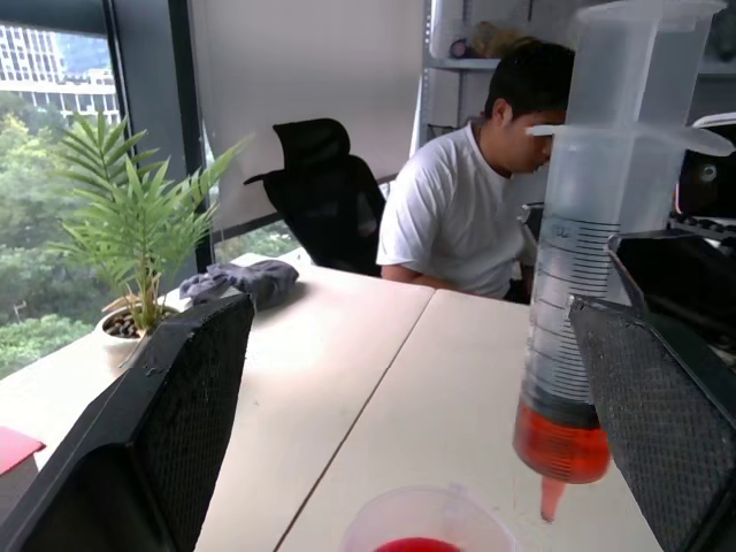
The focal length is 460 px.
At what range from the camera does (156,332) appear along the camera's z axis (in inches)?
3.04

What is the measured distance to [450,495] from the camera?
0.886 feet

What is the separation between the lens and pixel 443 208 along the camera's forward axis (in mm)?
1015

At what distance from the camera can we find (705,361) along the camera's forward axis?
6.8 cm

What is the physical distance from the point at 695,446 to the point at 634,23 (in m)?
0.121

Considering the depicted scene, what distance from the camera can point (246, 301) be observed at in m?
0.099

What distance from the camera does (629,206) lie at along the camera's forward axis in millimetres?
139

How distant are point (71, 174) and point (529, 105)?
0.805m

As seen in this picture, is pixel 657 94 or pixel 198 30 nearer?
pixel 657 94

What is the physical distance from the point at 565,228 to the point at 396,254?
87.1 centimetres

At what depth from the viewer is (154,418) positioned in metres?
0.062

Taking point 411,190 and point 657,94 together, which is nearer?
point 657,94

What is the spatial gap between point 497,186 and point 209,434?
41.79 inches

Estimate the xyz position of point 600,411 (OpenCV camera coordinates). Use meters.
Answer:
(0.047, 0.026, 0.090)

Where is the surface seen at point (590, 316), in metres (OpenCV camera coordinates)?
(0.047, 0.008, 0.095)

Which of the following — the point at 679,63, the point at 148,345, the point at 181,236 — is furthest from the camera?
the point at 181,236

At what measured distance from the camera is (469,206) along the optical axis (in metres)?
1.043

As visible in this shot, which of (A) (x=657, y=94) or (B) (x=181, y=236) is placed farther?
(B) (x=181, y=236)

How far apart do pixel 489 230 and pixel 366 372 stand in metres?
0.656

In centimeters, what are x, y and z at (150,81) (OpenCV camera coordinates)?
(-47.9, -44.2, 100.3)

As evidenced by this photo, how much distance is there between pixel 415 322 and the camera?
0.677m

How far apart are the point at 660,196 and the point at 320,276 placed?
70.0cm

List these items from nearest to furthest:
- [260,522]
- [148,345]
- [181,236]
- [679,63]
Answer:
1. [148,345]
2. [679,63]
3. [260,522]
4. [181,236]
